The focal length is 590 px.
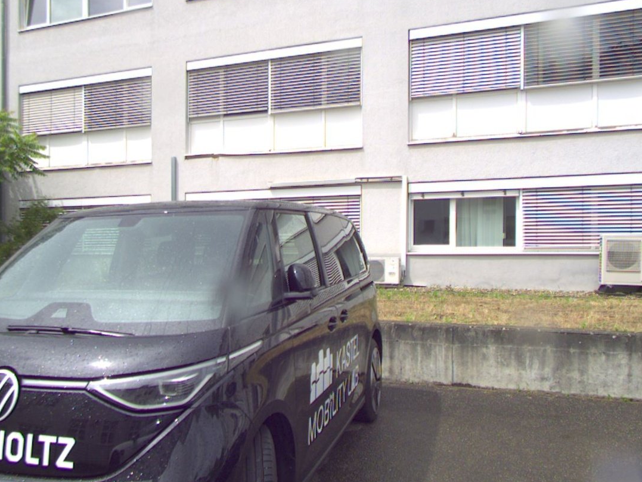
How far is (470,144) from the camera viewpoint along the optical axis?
12.4 m

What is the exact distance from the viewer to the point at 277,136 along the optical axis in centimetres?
1360

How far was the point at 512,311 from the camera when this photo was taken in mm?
8222

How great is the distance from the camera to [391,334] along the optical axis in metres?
7.23

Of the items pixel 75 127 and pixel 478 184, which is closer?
pixel 478 184

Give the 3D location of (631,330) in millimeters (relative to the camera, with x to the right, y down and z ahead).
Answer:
(3325, 945, 6959)

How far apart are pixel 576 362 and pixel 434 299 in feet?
11.4

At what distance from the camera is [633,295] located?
10787 mm

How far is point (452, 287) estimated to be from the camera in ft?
37.8

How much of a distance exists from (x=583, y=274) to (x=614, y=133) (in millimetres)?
2545

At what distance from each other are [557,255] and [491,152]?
228cm

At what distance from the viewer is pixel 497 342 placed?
6917 mm

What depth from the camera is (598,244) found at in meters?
11.9

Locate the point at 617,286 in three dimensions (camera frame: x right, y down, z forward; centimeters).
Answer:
(534, 80, 1169)

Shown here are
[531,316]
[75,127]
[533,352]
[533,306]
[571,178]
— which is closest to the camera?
[533,352]

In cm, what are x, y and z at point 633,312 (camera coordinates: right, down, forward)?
(385, 88, 799)

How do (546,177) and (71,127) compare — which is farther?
(71,127)

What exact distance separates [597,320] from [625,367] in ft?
2.87

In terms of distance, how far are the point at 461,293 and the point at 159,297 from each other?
25.1ft

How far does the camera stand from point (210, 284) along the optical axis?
520 centimetres

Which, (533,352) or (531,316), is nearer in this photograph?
(533,352)

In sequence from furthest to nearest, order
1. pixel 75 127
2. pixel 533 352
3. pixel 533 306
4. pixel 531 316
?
pixel 75 127, pixel 533 306, pixel 531 316, pixel 533 352

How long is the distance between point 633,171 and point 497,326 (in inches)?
250
